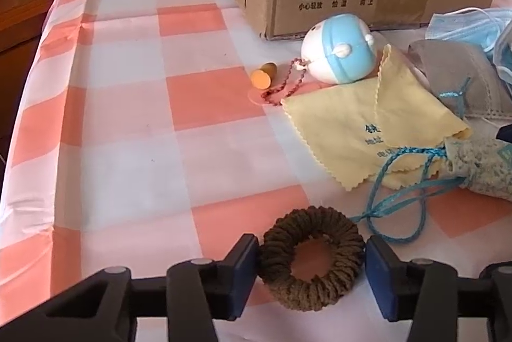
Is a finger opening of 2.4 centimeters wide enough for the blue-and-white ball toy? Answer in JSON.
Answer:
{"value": false}
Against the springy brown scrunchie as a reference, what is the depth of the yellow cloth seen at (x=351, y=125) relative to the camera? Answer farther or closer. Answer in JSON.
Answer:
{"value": "farther"}
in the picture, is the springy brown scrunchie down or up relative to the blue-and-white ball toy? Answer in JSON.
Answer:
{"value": "down"}
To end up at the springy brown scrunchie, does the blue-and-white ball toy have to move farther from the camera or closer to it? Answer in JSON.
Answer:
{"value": "closer"}
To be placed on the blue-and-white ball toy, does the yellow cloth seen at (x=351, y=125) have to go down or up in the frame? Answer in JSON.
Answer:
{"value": "up"}
